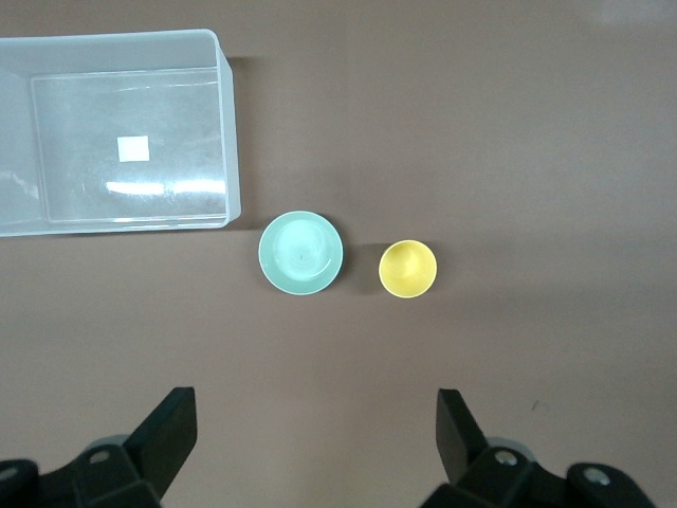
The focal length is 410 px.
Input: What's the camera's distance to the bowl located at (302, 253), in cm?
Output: 62.5
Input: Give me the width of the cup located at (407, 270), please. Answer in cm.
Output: 8.3
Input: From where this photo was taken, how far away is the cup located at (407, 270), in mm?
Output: 607
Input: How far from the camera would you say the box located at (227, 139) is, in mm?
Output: 554
